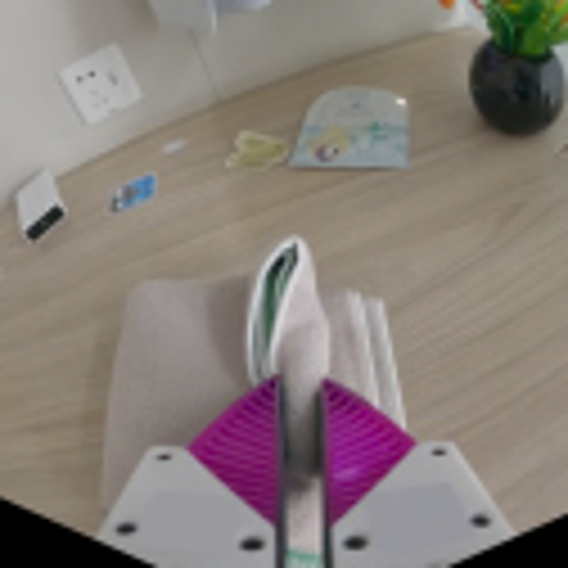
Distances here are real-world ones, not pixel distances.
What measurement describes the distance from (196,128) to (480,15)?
0.479 metres

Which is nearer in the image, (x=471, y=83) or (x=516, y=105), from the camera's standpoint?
(x=516, y=105)

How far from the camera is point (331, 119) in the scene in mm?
395

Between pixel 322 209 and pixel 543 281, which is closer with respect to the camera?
pixel 543 281

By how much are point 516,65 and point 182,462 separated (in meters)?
0.377

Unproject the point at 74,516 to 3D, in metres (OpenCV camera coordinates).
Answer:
(-0.158, 0.181, 0.223)

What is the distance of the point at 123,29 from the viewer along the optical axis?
36.9 cm

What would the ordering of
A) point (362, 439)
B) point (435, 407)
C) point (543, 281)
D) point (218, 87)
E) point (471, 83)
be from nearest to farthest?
point (362, 439) < point (435, 407) < point (543, 281) < point (471, 83) < point (218, 87)

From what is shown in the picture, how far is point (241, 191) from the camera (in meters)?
0.369

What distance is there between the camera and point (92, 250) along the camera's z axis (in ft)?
1.245

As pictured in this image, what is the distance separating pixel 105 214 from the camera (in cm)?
40.9

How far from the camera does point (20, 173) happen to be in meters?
0.468

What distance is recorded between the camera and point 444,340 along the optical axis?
0.792 feet

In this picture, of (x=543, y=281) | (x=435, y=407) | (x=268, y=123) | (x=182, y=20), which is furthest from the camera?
(x=268, y=123)

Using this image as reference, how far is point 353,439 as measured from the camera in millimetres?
113

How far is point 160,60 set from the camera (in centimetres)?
41.7

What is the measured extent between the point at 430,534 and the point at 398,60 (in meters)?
0.529

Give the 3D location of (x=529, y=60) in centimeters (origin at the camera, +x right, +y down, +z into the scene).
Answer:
(22.0, -19.2, 25.8)

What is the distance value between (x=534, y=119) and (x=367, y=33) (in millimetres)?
285

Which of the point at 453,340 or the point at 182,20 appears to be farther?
the point at 182,20

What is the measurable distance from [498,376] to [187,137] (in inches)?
16.57

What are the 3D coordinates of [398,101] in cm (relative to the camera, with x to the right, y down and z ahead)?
(12.7, -20.0, 39.1)

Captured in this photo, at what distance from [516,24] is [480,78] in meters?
0.069
